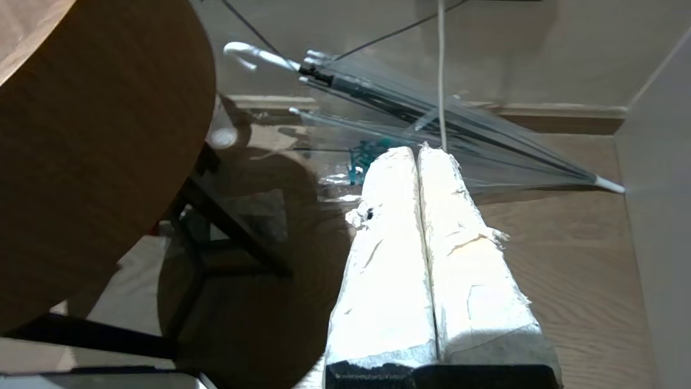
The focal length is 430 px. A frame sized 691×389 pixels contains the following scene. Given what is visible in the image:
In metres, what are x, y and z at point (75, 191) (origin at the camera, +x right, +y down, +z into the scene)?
(-0.163, -0.002, 0.269)

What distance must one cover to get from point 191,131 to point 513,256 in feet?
2.02

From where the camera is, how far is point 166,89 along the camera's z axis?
0.31 m

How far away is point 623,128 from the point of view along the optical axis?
0.78 meters

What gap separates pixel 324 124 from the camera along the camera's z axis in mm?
710

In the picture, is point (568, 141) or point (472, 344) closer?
point (472, 344)

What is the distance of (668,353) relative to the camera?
61.9 cm

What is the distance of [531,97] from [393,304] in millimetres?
791

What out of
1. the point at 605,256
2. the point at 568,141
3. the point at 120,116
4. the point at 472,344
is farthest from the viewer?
the point at 568,141

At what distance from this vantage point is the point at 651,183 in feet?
2.21

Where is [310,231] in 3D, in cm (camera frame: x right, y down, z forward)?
(-6.6, 7.0, 80.8)

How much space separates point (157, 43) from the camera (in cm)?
29.6

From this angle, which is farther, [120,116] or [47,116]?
[120,116]

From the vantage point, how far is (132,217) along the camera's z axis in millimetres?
320

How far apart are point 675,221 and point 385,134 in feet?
1.52

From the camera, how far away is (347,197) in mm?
825

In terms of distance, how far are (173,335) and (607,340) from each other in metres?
0.73
